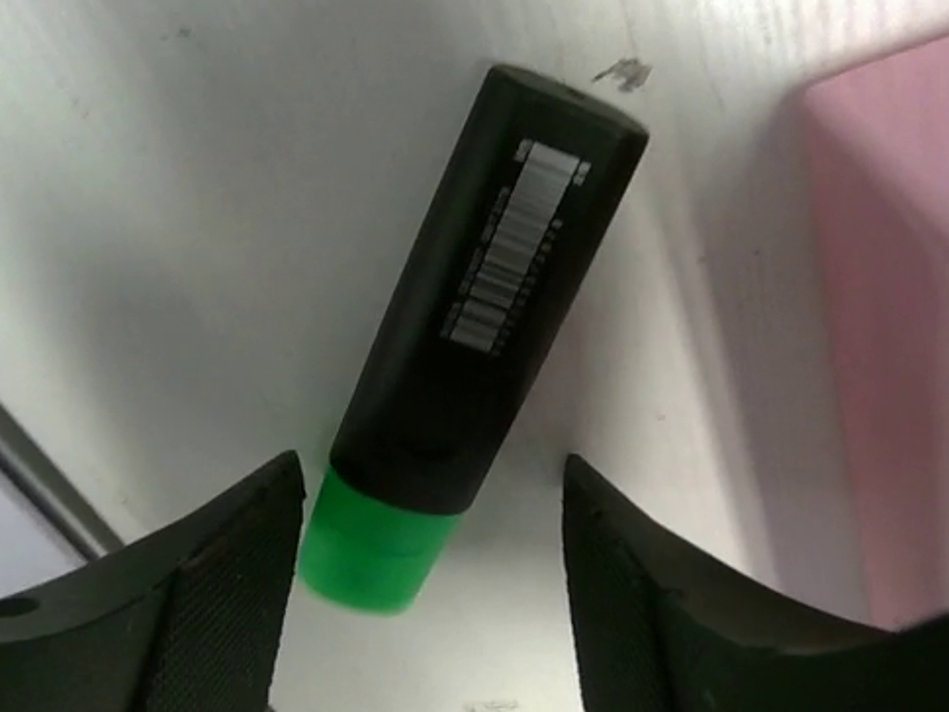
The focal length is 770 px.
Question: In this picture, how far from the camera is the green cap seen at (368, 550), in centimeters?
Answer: 14.0 cm

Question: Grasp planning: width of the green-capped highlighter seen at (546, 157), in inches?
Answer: 1.0 in

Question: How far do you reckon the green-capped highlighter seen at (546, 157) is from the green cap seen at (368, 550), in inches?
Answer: 3.0 in

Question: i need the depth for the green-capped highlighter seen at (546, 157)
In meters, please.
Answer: 0.102 m

